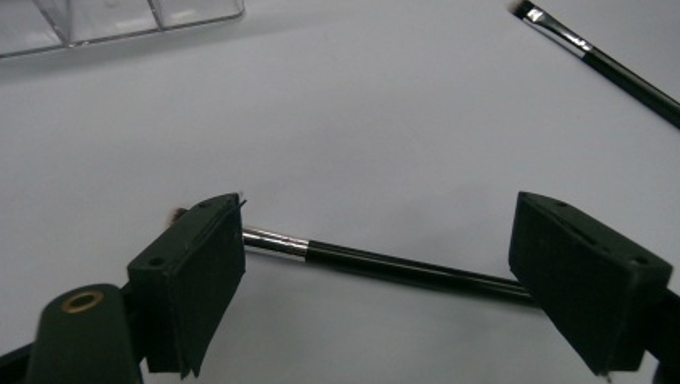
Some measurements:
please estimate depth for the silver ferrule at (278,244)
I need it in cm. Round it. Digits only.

12

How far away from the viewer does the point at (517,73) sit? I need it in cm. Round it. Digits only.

18

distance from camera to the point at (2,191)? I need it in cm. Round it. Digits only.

13

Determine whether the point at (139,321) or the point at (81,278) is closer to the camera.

point at (139,321)

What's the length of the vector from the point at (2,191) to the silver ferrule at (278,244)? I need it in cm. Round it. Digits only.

10

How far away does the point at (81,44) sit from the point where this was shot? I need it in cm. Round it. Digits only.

17

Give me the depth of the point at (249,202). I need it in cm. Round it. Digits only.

13

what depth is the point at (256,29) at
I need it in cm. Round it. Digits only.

18

